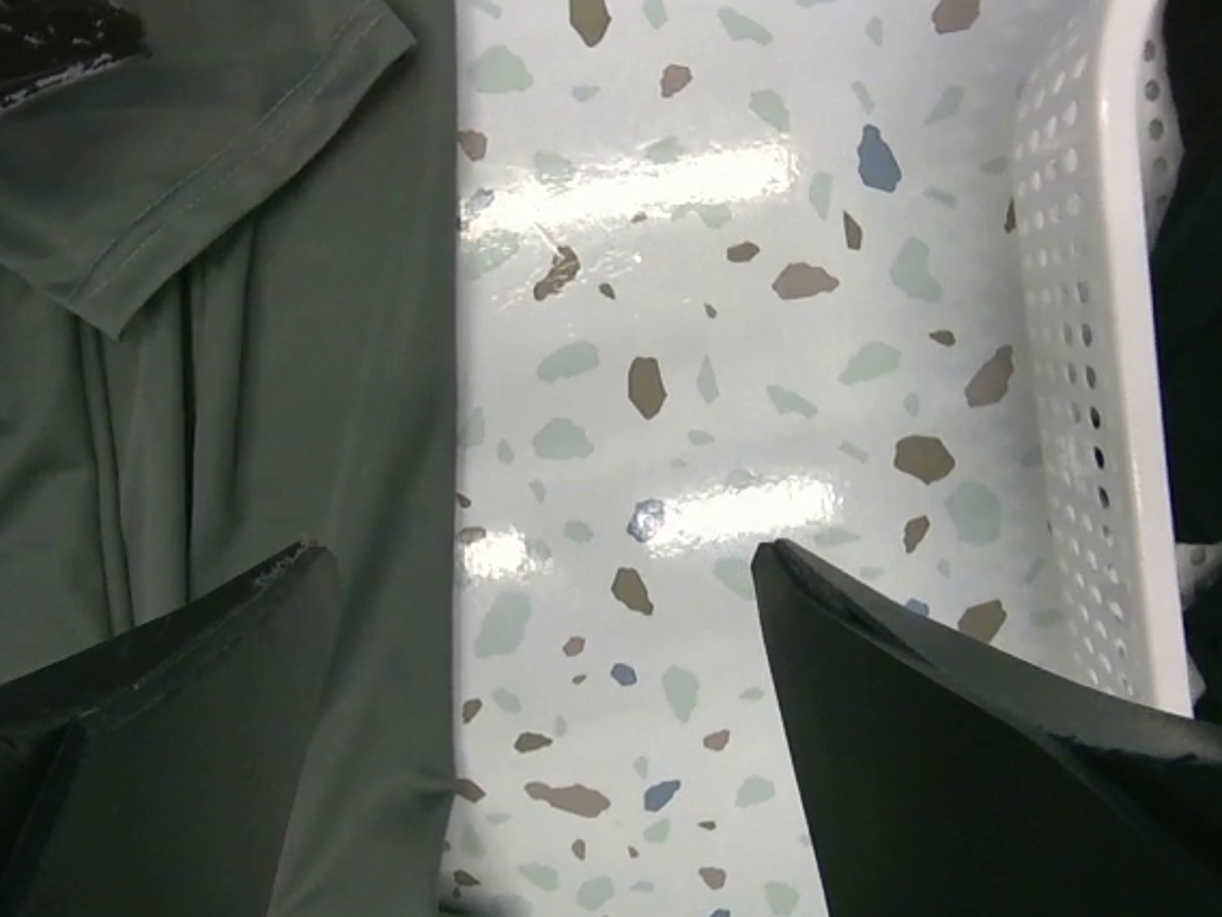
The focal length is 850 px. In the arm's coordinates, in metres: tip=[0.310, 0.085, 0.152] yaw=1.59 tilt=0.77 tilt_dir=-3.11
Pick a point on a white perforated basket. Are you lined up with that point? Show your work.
White perforated basket: pixel (1096, 160)
Going straight down, the gripper lands at: (552, 468)
Error right in the picture ≈ 0.125 m
Error up in the picture ≈ 0.081 m
Picture right, in the arm's axes = (cos(yaw), sin(yaw)) = (cos(1.59), sin(1.59)) = (-0.019, 1.000)
Picture up, in the arm's axes = (-sin(yaw), cos(yaw)) = (-1.000, -0.019)
Move = error right * picture right + error up * picture up = 0.125 * (-0.019, 1.000) + 0.081 * (-1.000, -0.019) = (-0.083, 0.123) m
Goal = tip + move = (0.310, 0.085) + (-0.083, 0.123) = (0.227, 0.208) m
Distance to move = sqrt((-0.083)^2 + 0.123^2) = 0.148 m
Lined up (within 0.02 m)? 0.148 >= 0.02, so no
